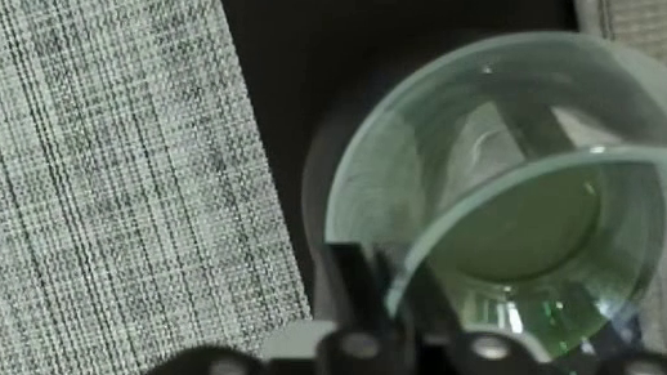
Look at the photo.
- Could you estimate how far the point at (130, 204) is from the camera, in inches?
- Estimated at 14.6 inches.
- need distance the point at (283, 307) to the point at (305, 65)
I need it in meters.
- Roughly 0.096 meters.
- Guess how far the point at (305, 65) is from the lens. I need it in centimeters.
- About 35.9 centimeters.
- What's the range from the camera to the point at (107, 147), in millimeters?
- Its depth is about 365 millimeters.
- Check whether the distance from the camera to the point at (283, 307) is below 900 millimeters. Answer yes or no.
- Yes.
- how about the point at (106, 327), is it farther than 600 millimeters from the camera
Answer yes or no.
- No.
